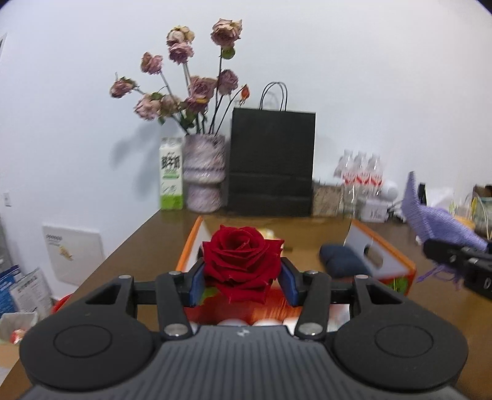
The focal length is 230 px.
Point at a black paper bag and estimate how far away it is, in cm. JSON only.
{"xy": [272, 162], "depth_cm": 67.4}
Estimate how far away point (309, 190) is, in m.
0.69
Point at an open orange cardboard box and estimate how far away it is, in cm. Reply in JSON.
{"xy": [396, 261], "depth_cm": 29.9}
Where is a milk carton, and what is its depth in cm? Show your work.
Pixel: (171, 177)
Edges: (159, 174), (182, 173)
Size in the image = √((182 − 159)² + (174 − 173)²) = 23 px
Physical size ≈ 7.3 cm
Distance from the camera = focal length × physical size ÷ size in the image = 230 × 7.3 ÷ 23 = 73.0 cm
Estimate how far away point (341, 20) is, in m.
0.62
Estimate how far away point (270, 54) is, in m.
0.68
